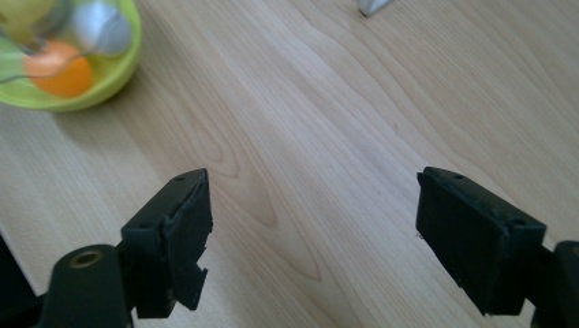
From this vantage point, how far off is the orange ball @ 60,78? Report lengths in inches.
approx. 5.6 in
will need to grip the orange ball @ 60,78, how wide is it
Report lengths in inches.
approx. 1.0 in
